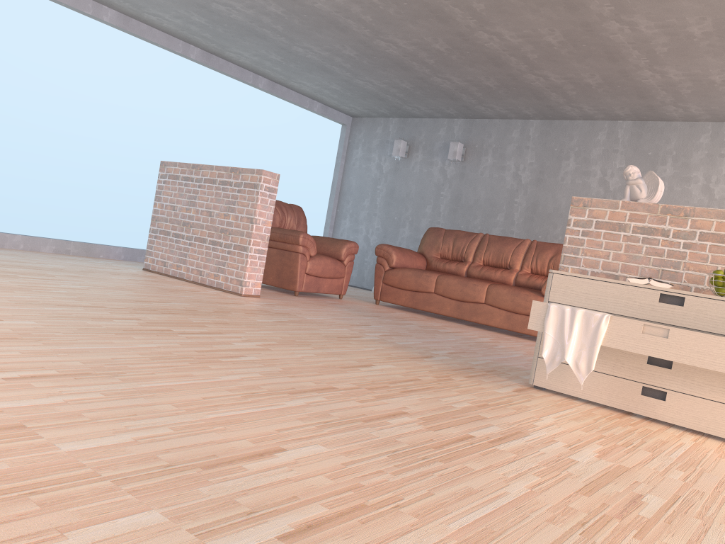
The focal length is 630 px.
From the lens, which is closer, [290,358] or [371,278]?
[290,358]

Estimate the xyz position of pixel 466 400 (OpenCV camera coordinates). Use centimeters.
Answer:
(44, 54, 263)

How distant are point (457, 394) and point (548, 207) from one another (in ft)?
17.1

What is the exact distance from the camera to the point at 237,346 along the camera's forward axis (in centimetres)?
295

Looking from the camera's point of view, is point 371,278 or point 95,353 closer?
point 95,353

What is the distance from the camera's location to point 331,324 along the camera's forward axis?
4.39 m

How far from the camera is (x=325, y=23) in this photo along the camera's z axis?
5.56 meters

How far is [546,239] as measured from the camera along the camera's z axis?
24.4 feet

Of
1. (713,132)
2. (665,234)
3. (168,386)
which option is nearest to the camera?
(168,386)

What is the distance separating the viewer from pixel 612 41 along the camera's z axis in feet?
16.0

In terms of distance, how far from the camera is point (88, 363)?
2.15 m

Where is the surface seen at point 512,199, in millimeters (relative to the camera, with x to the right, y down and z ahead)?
(1853, -894, 7731)

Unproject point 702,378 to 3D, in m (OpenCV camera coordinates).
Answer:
(1.49, 0.47, 2.74)

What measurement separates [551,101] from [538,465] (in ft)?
18.5

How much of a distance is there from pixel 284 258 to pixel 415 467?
4.54 metres

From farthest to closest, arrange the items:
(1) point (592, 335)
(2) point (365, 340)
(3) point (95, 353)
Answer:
(2) point (365, 340) → (1) point (592, 335) → (3) point (95, 353)

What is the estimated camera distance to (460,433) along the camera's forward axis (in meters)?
2.09

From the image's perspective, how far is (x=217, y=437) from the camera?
163cm

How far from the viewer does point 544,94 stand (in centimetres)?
655

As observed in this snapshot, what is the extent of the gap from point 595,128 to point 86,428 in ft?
22.6

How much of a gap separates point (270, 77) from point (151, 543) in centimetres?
740

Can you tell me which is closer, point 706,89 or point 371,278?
point 706,89

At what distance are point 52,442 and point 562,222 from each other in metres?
6.73
